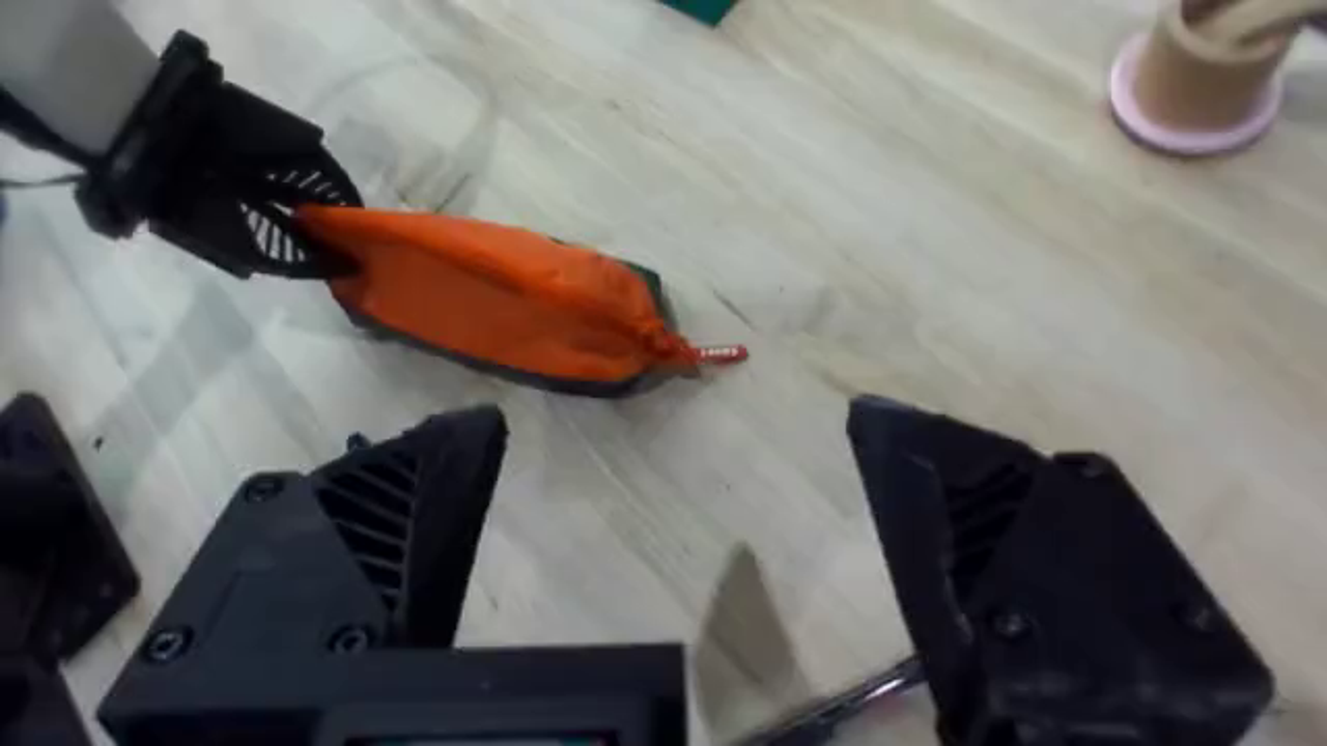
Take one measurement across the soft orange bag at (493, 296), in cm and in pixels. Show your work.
Real span ≈ 22.7 cm
Opposite edges: (334, 249), (711, 362)
Span in pixels = √((711 - 334)² + (362 - 249)²) = 394 px
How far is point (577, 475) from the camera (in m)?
0.430
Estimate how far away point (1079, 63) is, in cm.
43.4
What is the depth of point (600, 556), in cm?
41.1
